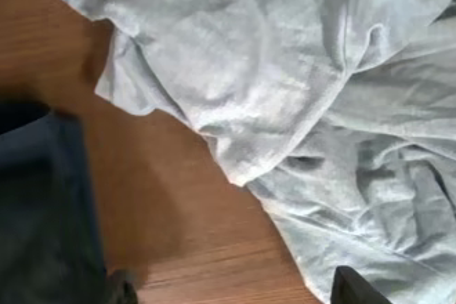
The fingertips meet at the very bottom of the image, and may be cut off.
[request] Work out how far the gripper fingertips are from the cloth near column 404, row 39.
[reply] 0.236 metres from the fingertips.
